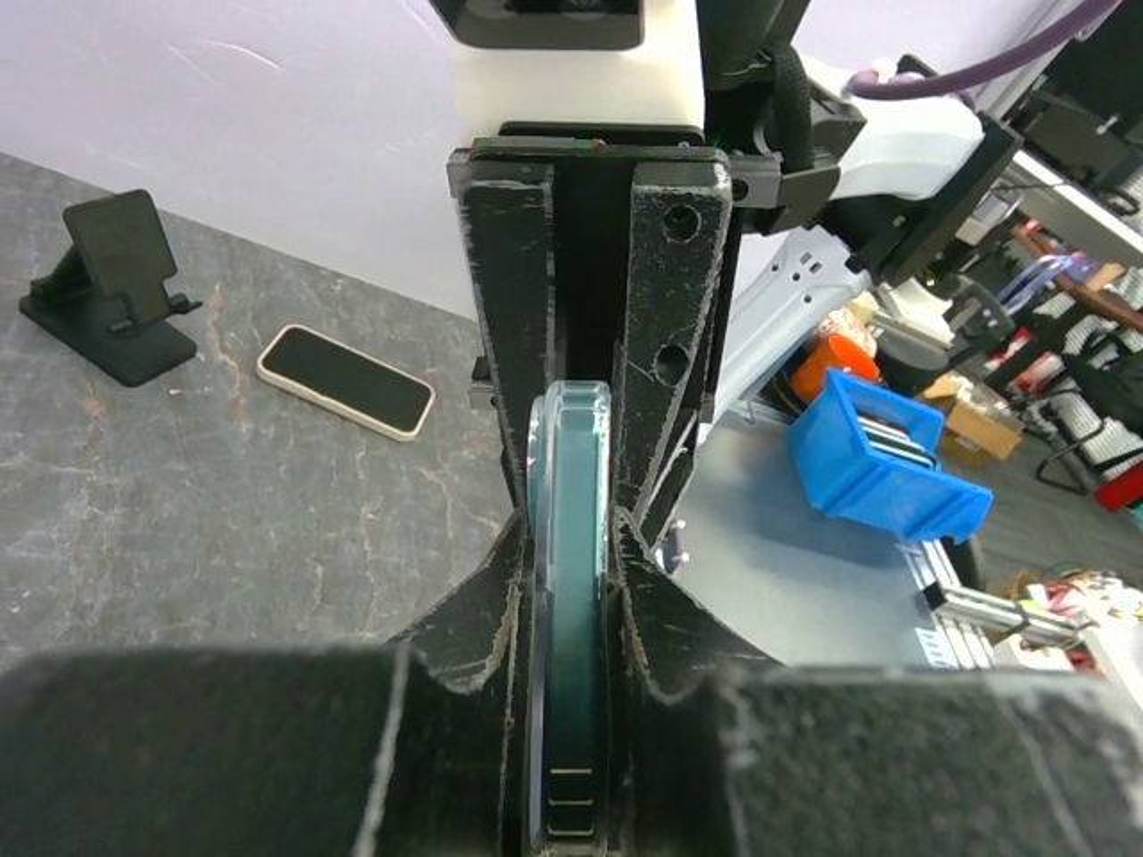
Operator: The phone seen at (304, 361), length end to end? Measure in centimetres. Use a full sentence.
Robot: From one end to the other, the phone seen at (304, 361) is roughly 15 cm.
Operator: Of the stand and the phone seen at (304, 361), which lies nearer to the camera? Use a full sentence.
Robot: Of the stand and the phone seen at (304, 361), the lower depth value goes to the stand.
